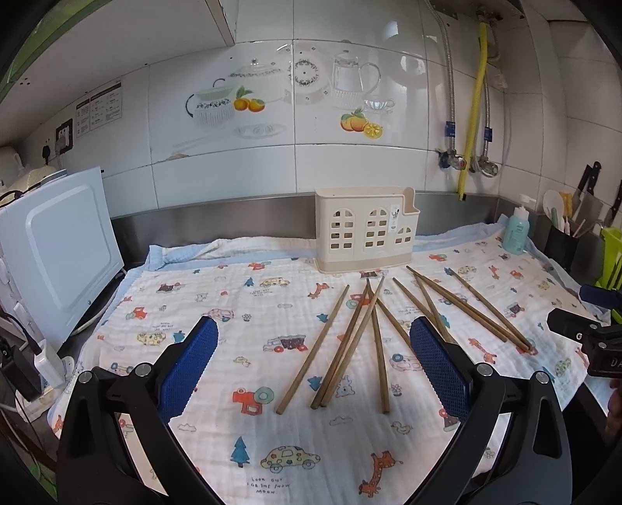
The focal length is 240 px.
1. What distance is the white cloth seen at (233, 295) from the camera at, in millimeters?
369 millimeters.
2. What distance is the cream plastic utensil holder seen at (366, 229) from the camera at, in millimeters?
401 millimeters.
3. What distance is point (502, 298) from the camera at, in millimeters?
327 millimeters.
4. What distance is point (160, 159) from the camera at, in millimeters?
424 millimeters.
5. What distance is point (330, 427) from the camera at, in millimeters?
181 millimeters.
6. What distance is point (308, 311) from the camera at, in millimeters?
337 millimeters.
